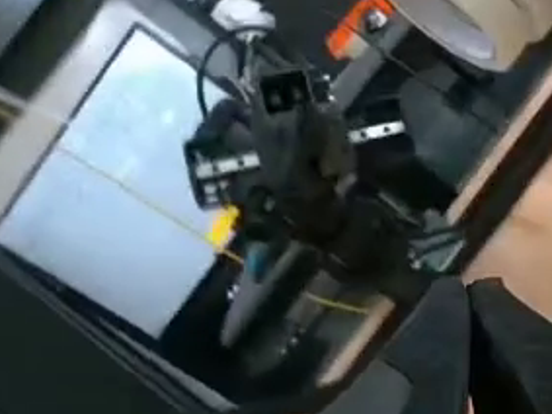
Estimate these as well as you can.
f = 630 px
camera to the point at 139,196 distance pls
Approximately 313 centimeters.
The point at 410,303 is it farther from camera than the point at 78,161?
No.
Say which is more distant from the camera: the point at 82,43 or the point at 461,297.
The point at 82,43.
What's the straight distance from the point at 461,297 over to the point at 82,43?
Approximately 339 centimeters.
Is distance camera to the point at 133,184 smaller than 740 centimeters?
Yes.
